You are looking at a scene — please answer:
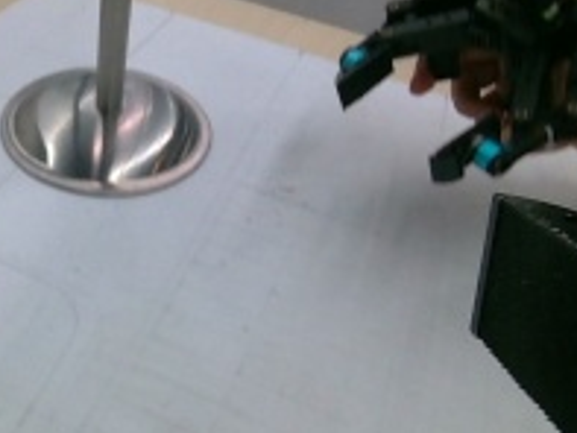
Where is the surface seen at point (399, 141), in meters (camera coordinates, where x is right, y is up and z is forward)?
(0.081, 0.057, 0.505)

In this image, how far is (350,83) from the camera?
0.40 meters

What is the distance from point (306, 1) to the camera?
2.18 metres

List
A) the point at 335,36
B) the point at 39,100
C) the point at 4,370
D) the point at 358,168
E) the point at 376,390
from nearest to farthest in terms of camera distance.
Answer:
the point at 4,370 → the point at 376,390 → the point at 39,100 → the point at 358,168 → the point at 335,36

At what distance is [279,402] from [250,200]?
14.3cm

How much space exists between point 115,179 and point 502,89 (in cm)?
23.9

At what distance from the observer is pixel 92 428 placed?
280 mm

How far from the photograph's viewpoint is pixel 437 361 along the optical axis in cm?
36.2

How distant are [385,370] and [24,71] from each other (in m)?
0.33

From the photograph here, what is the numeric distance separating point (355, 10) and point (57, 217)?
199.5 centimetres

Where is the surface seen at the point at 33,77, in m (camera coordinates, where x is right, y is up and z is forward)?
(-0.194, 0.107, 0.458)

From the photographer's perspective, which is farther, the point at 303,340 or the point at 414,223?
the point at 414,223

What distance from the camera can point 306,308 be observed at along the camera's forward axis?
36.4cm

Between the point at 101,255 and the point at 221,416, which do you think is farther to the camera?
the point at 101,255

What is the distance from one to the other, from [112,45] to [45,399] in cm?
21.9

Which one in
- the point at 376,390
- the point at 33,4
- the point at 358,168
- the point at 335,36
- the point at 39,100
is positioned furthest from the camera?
the point at 335,36

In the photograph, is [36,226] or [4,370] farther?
[36,226]

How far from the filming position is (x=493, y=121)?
13.96 inches

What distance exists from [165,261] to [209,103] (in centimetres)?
16.7

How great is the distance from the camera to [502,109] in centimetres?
36.3

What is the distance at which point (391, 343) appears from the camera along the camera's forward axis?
1.188 feet

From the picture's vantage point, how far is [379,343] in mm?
360

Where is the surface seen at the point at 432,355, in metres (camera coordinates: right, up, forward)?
(0.073, -0.074, 0.363)
